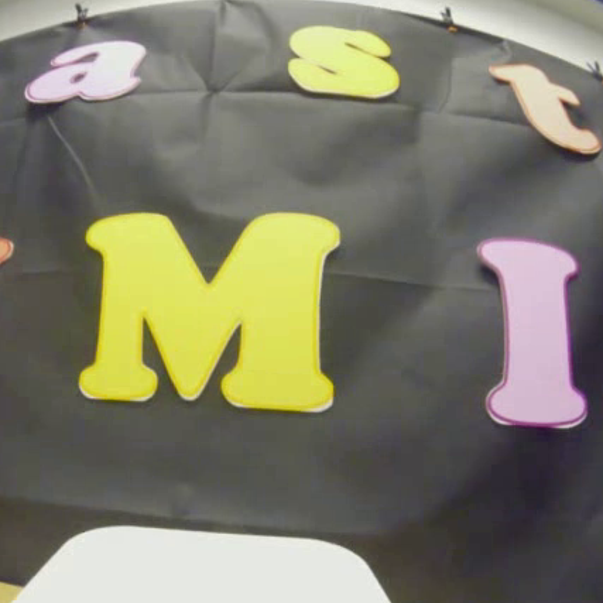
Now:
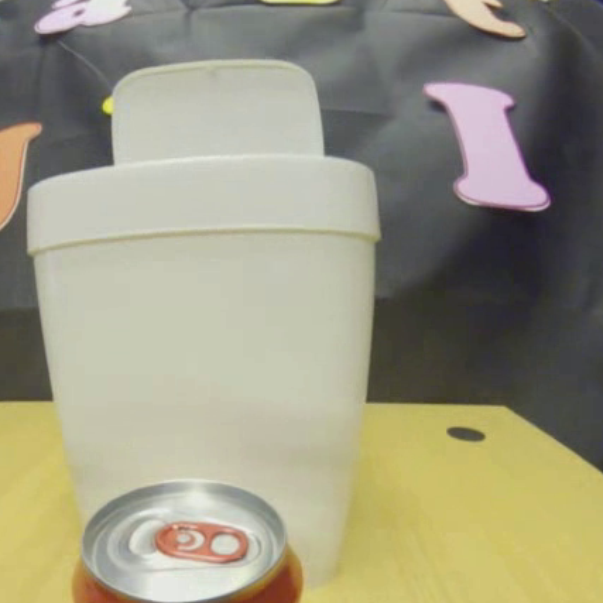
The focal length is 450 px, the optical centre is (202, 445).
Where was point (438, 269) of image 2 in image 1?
[445, 494]
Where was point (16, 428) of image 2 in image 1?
out of view
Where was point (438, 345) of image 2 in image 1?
[427, 569]
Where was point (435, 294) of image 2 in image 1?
[436, 521]
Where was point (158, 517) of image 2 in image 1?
out of view
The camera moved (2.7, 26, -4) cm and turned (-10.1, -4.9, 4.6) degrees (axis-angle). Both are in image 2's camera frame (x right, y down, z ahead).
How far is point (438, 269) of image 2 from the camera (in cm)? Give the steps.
Same point in image 1: (445, 494)
Lens distortion: too large to triangulate
Depth by eye: about 57.4 cm
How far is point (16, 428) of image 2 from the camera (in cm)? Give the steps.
Same point in image 1: out of view, so can't triangulate
Depth by eye: about 66.1 cm
